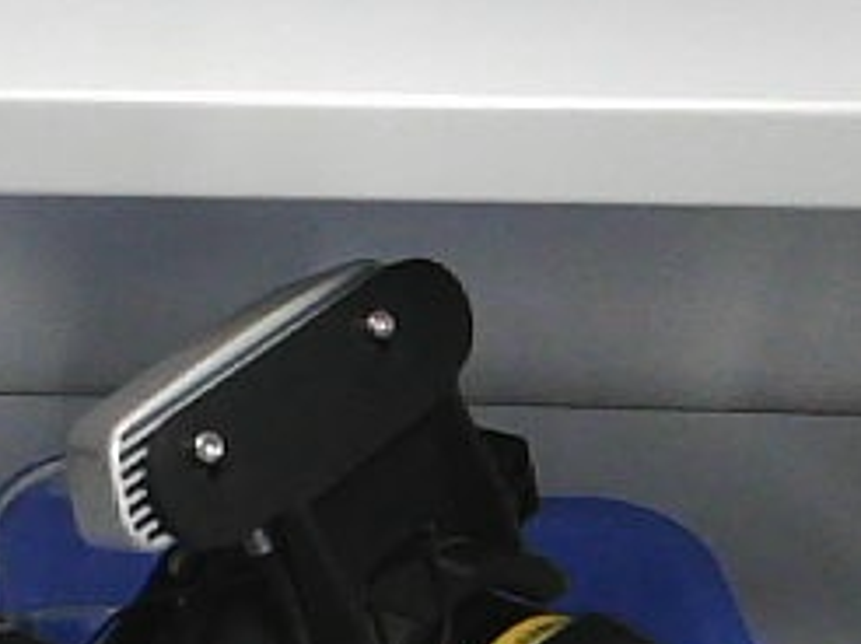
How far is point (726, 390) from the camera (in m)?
0.72
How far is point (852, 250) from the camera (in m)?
0.70
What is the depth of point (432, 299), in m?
0.32
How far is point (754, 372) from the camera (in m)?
0.72
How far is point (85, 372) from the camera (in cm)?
73.5
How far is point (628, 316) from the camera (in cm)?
71.0
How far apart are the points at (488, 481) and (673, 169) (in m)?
0.07
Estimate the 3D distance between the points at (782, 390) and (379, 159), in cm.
49.4
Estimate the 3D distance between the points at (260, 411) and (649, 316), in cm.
44.8
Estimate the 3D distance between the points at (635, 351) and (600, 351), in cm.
1.4
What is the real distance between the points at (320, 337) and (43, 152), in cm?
6.0
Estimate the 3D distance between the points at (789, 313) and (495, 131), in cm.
47.3
